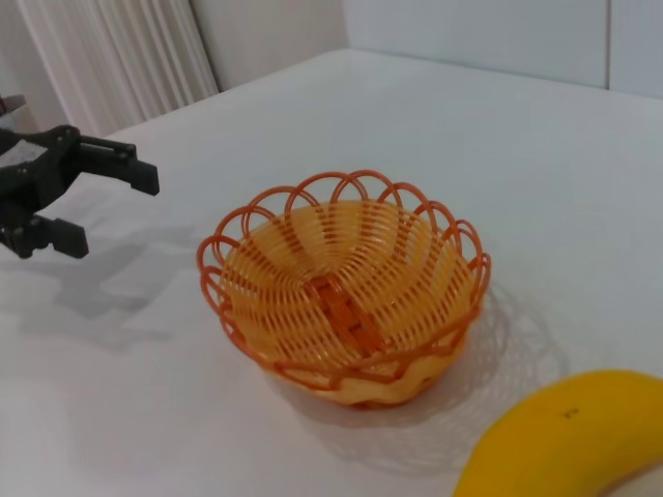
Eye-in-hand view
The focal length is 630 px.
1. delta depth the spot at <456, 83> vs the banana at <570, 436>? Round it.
Approximately 0.40 meters.
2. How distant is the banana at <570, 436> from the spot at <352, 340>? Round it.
Approximately 0.11 meters.
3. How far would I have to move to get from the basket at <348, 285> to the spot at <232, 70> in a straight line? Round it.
Approximately 1.50 meters.
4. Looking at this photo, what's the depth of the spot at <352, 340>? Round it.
Approximately 0.30 meters.
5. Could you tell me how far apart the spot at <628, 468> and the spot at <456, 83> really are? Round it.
Approximately 0.46 meters.
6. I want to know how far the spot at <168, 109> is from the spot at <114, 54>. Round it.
Approximately 0.20 meters.
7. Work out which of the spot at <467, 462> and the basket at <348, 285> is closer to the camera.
The spot at <467, 462>.
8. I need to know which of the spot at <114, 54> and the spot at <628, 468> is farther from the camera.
The spot at <114, 54>.
